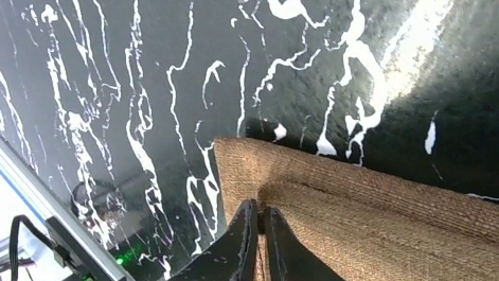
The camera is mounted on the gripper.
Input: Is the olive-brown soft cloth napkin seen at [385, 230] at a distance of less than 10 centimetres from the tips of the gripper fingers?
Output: Yes.
